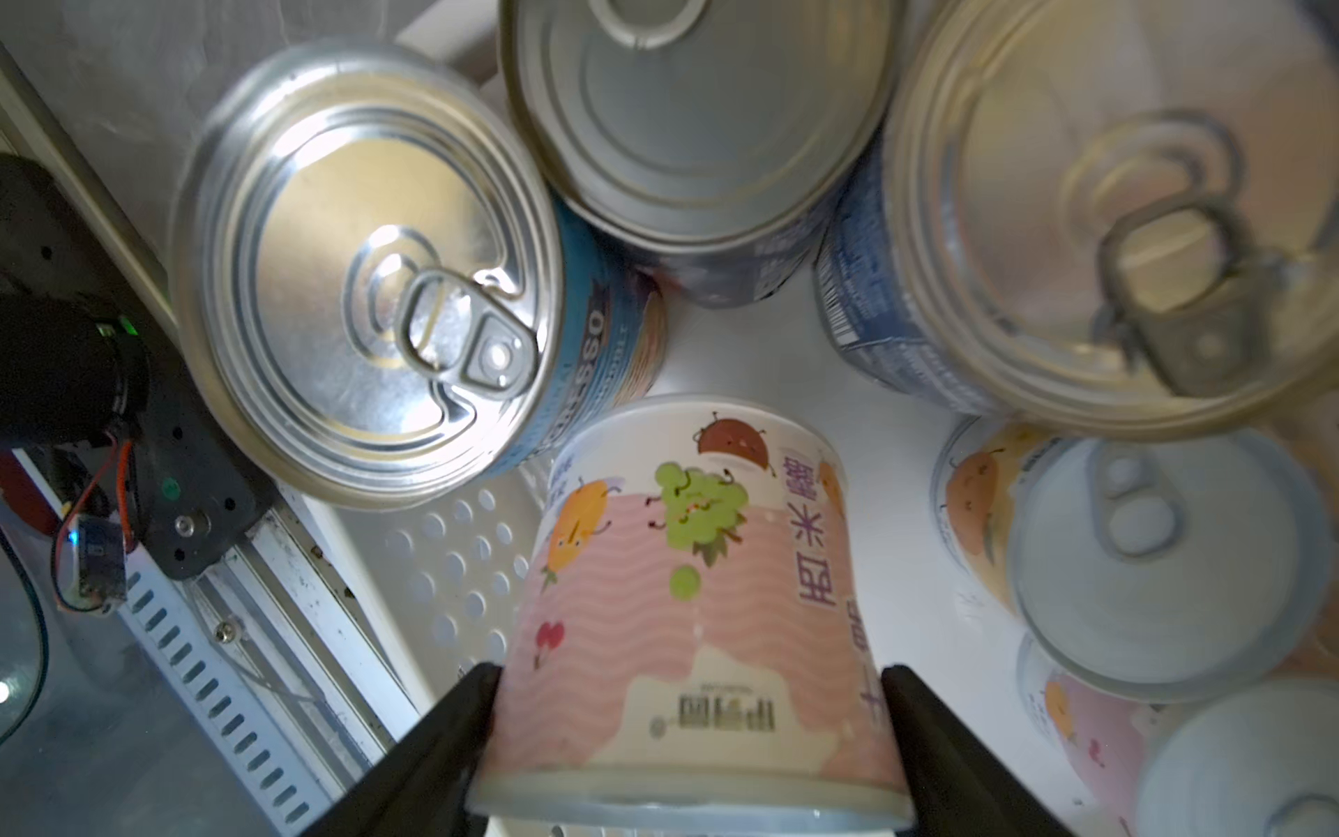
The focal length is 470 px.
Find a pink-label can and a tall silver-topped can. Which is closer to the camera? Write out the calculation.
Pink-label can: at (690, 707), depth ≈ 6.4 cm
Tall silver-topped can: at (699, 114), depth ≈ 9.0 cm
Comparison: 6.4 < 9.0
Closer: pink-label can
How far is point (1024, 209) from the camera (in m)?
0.082
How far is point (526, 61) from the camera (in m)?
0.093
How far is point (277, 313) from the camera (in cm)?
10.2
